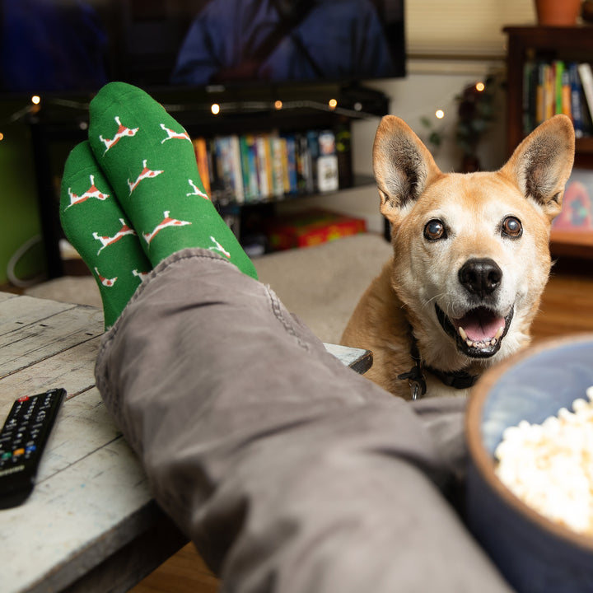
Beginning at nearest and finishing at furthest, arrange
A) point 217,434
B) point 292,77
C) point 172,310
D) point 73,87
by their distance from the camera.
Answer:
point 217,434, point 172,310, point 73,87, point 292,77

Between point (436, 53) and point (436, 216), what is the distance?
2.59 metres

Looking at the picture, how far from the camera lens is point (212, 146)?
9.80ft

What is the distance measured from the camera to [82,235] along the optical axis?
1.08 m

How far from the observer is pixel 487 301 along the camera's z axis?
3.66 feet

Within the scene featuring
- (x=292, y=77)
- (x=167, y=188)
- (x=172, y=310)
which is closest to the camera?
(x=172, y=310)

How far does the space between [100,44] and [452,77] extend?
1.80 m

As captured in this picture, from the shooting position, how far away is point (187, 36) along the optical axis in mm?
2807

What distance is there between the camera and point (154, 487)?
1.98ft

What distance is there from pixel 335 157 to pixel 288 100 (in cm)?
39

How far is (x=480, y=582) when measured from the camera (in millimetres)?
404

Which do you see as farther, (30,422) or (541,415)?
(30,422)

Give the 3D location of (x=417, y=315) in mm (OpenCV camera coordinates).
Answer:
(224, 36, 1241)

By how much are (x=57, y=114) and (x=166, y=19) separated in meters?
0.70

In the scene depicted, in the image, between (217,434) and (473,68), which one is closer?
(217,434)

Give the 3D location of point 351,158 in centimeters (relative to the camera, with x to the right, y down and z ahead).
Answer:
(28, -71, 345)

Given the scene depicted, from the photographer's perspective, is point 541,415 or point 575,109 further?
point 575,109

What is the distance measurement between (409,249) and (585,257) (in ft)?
6.54

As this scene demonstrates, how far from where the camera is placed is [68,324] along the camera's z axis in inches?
44.3

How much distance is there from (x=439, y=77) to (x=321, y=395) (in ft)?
10.8

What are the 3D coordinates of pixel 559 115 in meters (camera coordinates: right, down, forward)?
(0.47, -0.32, 1.20)

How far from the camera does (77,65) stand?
2596 mm

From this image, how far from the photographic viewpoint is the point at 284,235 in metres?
3.51
